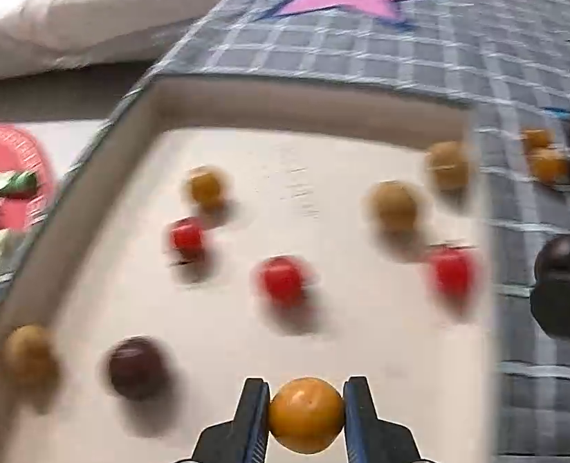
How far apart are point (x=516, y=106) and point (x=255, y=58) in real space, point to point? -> 21.0 cm
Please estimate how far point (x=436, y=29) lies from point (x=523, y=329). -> 31.4 cm
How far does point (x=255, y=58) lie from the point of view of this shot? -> 33.3 cm
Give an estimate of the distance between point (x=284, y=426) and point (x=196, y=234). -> 11.1 cm
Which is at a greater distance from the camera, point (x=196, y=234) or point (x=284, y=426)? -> point (x=196, y=234)
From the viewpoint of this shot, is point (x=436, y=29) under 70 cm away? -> yep
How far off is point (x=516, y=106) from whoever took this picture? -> 28.3 cm
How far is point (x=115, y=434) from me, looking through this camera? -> 15.2 cm
